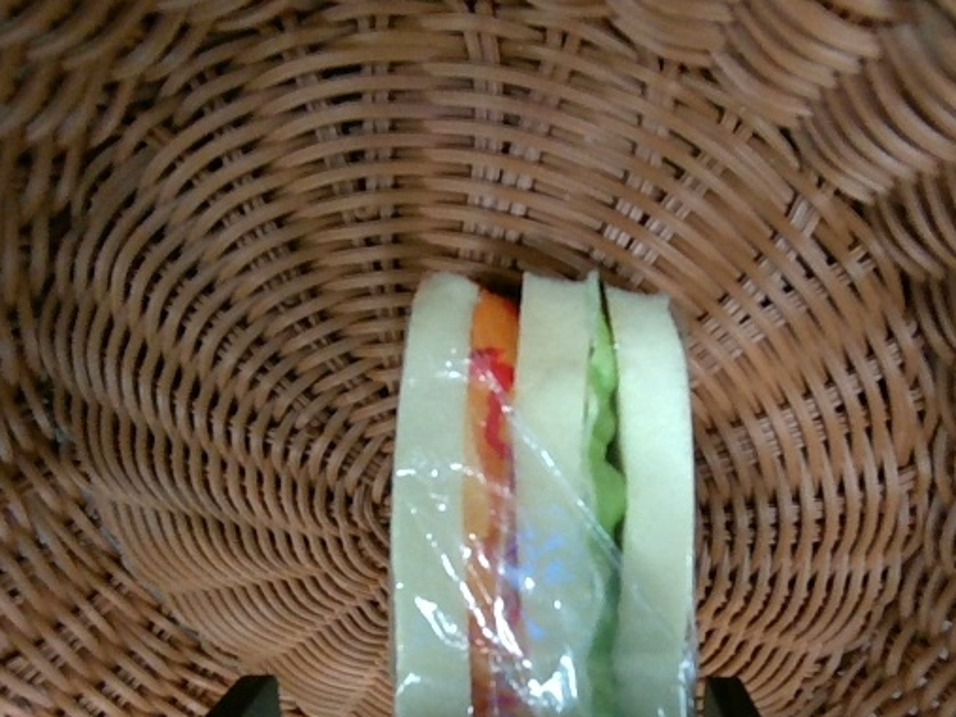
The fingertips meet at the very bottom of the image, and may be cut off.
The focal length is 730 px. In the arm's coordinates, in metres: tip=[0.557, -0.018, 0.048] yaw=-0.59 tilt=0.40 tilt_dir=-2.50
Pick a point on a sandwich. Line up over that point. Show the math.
Sandwich: at (549, 597)
Going straight down, the gripper lands at: (522, 586)
Gap right in the picture ≈ 0.015 m
Gap up in the picture ≈ 0.051 m
Picture right, in the arm's axes = (cos(yaw), sin(yaw)) = (cos(-0.59), sin(-0.59)) = (0.831, -0.556)
Picture up, in the arm's axes = (-sin(yaw), cos(yaw)) = (0.556, 0.831)
Move = gap right × picture right + gap up × picture up = 0.015 × (0.831, -0.556) + 0.051 × (0.556, 0.831) = (0.041, 0.034) m
Target = tip + move = (0.557, -0.018) + (0.041, 0.034) = (0.598, 0.016) m
Length of the move = √(0.041² + 0.034²) = 0.053 m
Already lined up (within 0.02 m)? 0.053 ≥ 0.02, so no
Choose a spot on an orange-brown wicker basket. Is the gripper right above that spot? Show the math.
Orange-brown wicker basket: at (227, 366)
Going straight down, the gripper lands at: (522, 586)
Gap right in the picture ≈ -0.067 m
Gap up in the picture ≈ 0.060 m
Picture right, in the arm's axes = (cos(yaw), sin(yaw)) = (cos(-0.59), sin(-0.59)) = (0.831, -0.556)
Picture up, in the arm's axes = (-sin(yaw), cos(yaw)) = (0.556, 0.831)
Move = gap right × picture right + gap up × picture up = -0.067 × (0.831, -0.556) + 0.060 × (0.556, 0.831) = (-0.022, 0.087) m
Target = tip + move = (0.557, -0.018) + (-0.022, 0.087) = (0.535, 0.069) m
Length of the move = √((-0.022)² + 0.087²) = 0.090 m
Lined up (within 0.02 m)? 0.090 ≥ 0.02, so no
